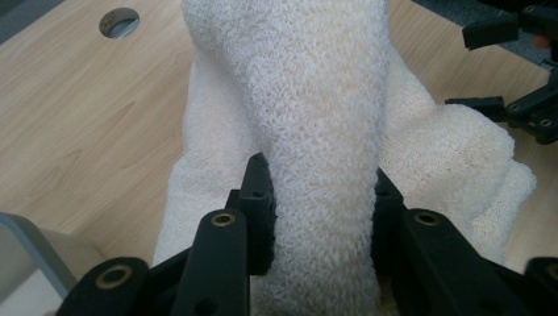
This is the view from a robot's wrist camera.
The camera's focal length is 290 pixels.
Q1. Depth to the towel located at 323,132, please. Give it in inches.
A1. 2.9 in

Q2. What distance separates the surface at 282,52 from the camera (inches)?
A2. 3.1 in

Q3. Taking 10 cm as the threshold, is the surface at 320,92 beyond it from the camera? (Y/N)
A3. N

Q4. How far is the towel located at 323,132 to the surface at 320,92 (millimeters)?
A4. 10 mm

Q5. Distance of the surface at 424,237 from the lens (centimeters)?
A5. 6.5 cm

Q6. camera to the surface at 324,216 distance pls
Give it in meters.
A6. 0.072 m

